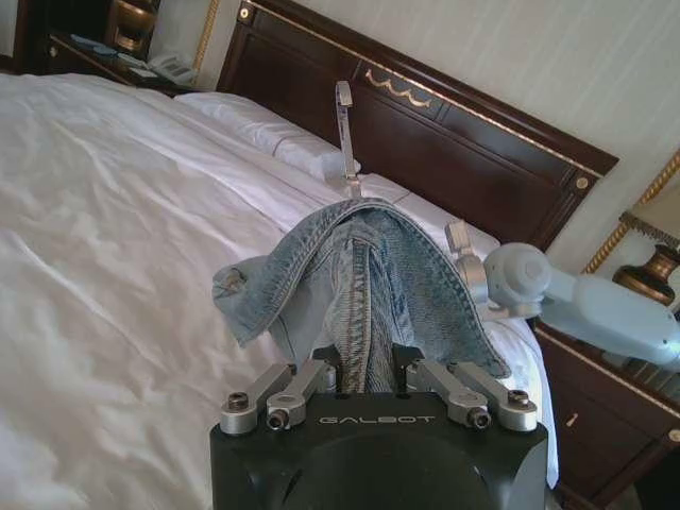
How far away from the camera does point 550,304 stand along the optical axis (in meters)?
0.566

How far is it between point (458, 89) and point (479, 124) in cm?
18.3

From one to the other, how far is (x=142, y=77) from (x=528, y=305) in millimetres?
2095

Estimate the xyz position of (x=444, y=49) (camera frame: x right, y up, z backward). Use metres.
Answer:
(0.468, 0.977, -1.905)

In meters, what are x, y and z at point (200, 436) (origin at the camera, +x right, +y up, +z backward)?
(-0.175, -0.213, -0.513)

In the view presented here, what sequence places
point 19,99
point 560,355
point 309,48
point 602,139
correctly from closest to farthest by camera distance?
point 19,99 < point 560,355 < point 602,139 < point 309,48

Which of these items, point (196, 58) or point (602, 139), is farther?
point (196, 58)

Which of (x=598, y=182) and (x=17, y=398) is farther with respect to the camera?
(x=598, y=182)

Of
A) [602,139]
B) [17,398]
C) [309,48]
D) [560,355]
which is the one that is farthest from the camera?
[309,48]

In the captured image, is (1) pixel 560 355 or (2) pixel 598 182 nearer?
(1) pixel 560 355

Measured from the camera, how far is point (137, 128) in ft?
4.271

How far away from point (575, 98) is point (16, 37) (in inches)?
135.51

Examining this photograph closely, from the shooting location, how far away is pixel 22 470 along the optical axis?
40.5 cm

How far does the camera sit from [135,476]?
0.442 meters

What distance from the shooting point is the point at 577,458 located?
155.8 cm

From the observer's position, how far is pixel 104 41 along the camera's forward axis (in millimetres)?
2326

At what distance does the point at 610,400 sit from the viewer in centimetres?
146.2

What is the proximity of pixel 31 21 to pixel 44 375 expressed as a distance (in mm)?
3369

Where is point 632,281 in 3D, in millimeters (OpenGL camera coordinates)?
(1135, -71, -1627)

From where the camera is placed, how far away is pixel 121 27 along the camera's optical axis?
7.313 feet

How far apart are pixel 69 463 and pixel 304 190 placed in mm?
1006

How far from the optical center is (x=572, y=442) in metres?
1.553

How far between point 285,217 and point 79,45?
5.543ft
